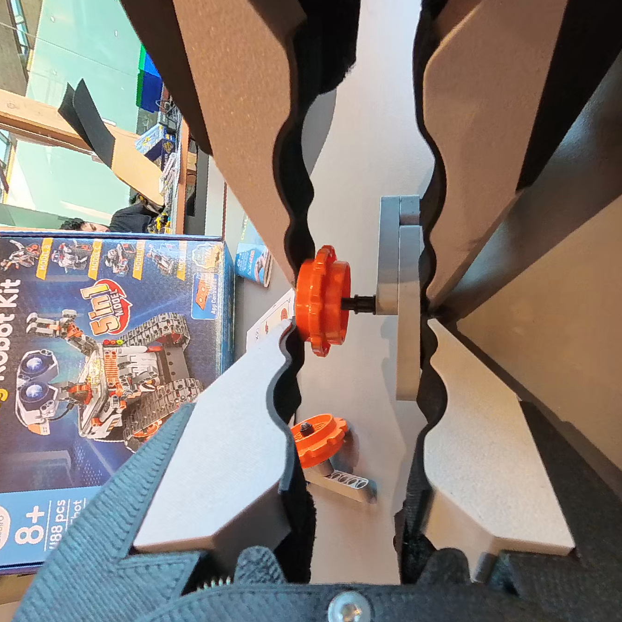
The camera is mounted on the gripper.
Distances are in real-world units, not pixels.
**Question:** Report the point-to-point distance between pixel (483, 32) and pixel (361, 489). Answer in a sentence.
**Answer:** The direct distance between pixel (483, 32) and pixel (361, 489) works out to 16.2 centimeters.

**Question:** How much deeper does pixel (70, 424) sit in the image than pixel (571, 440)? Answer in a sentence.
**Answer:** Compared with pixel (571, 440), pixel (70, 424) is farther from the lens by 28.1 centimeters.

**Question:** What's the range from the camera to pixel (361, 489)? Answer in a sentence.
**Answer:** Along the camera's viewing axis, pixel (361, 489) is 16.2 centimeters out.

